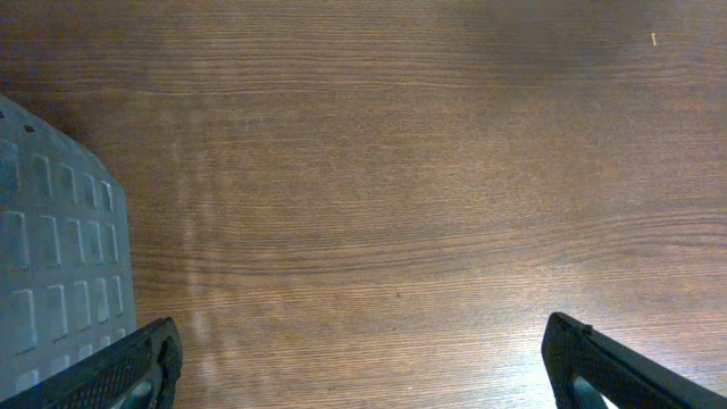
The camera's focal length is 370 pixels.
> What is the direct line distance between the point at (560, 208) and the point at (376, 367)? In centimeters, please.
Around 22.3 cm.
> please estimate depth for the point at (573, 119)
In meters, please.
Around 0.357 m.
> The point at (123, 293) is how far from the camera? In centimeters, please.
Around 28.5 cm.
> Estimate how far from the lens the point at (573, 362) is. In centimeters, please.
Around 8.0 cm.
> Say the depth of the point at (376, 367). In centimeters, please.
Around 31.4 cm.
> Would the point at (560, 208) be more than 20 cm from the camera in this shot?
Yes.
